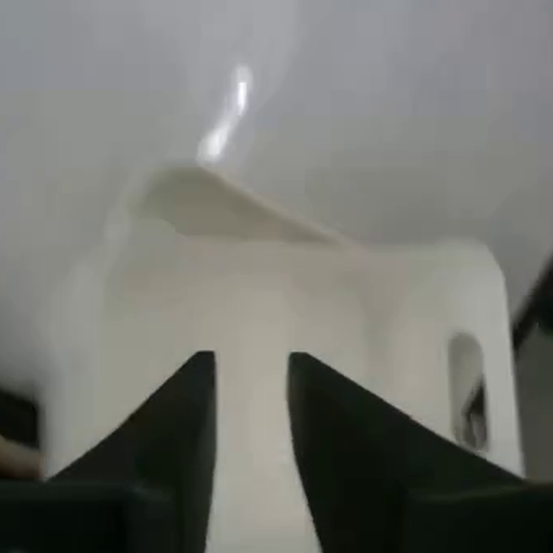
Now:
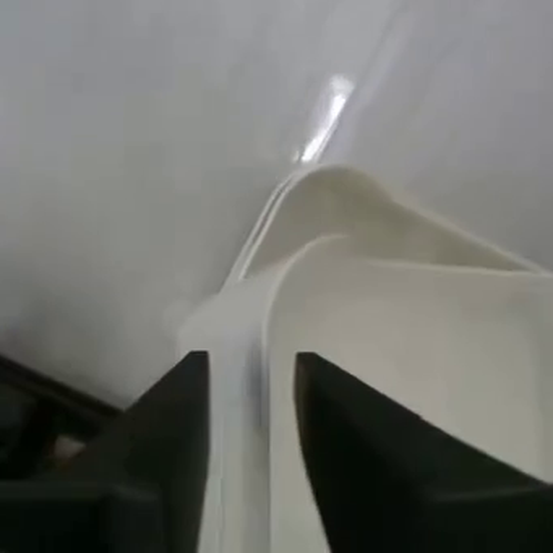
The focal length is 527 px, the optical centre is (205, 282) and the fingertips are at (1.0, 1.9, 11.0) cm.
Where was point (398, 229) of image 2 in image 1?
[244, 213]
